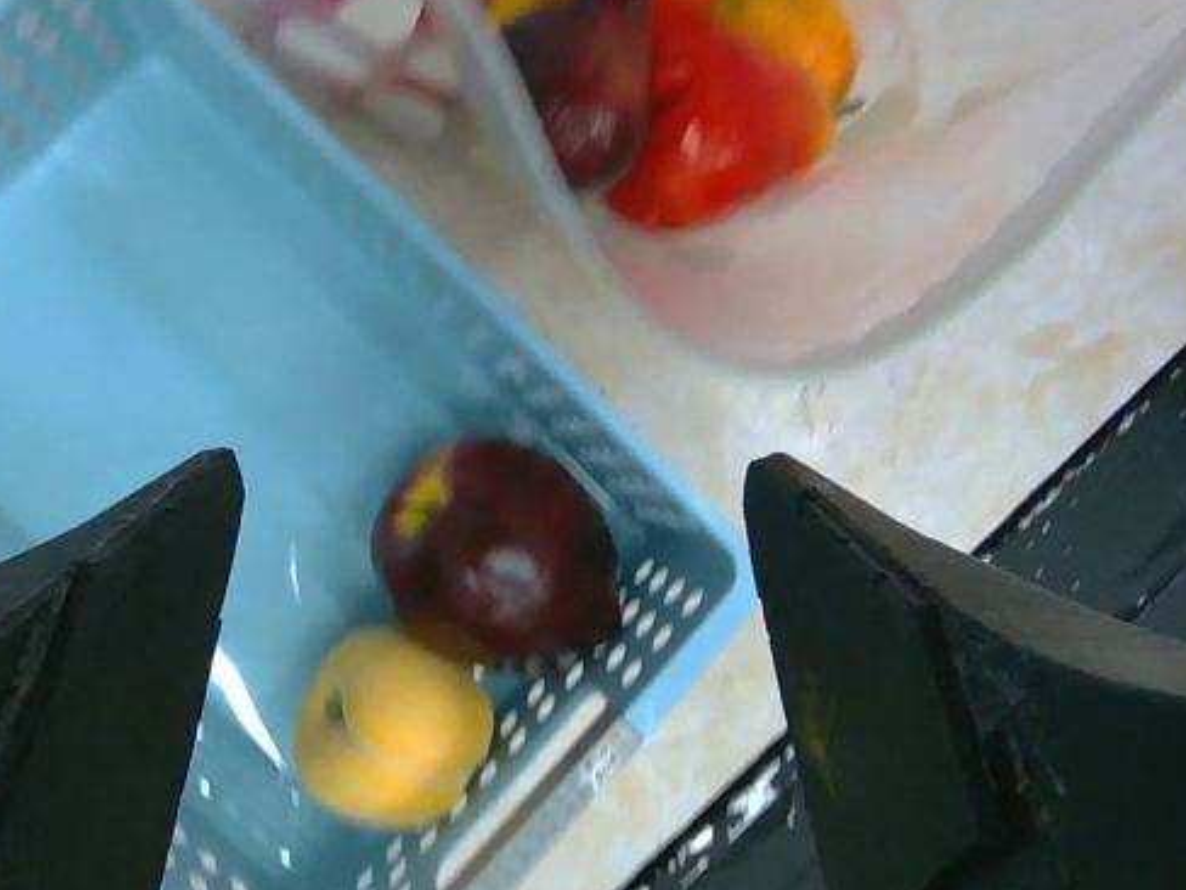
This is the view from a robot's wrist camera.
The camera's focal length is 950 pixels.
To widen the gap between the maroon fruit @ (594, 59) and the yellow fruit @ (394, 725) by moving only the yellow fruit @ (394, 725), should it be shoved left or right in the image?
Left.
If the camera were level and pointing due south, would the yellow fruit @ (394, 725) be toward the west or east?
East.
